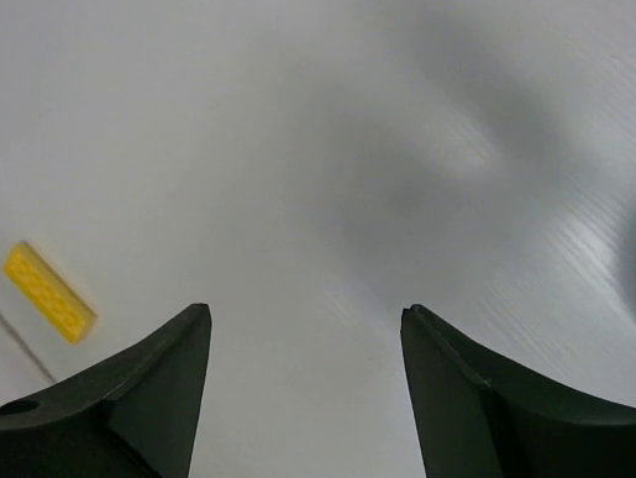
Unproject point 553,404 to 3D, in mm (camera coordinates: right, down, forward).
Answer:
(36, 25, 73)

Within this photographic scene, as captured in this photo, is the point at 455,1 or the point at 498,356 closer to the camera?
the point at 498,356

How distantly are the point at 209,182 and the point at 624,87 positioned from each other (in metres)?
0.250

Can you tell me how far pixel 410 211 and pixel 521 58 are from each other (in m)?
0.101

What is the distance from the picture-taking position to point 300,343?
1.105 feet

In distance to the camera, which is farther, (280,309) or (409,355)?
(280,309)

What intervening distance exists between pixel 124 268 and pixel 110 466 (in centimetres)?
32.9

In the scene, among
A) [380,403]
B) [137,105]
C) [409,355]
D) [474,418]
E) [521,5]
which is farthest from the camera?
[137,105]

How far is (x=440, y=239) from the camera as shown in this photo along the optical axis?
0.288 metres

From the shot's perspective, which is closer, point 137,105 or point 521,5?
point 521,5

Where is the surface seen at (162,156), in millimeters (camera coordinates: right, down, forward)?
(-111, -59, 347)

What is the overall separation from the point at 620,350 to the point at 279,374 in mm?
214

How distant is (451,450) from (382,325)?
0.214 m

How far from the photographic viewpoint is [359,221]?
30.4 cm

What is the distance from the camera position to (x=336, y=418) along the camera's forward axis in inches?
13.32

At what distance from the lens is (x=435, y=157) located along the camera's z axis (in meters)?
0.280

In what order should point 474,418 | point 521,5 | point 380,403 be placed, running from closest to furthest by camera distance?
point 474,418 → point 521,5 → point 380,403

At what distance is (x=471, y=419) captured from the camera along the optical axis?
8.6cm

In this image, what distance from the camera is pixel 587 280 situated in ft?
0.866

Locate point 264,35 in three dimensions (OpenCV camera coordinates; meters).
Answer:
(-0.033, -0.126, 0.302)

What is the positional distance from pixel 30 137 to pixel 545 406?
1.408 feet

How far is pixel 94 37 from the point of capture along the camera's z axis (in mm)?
348

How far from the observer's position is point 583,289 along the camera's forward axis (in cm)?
26.5
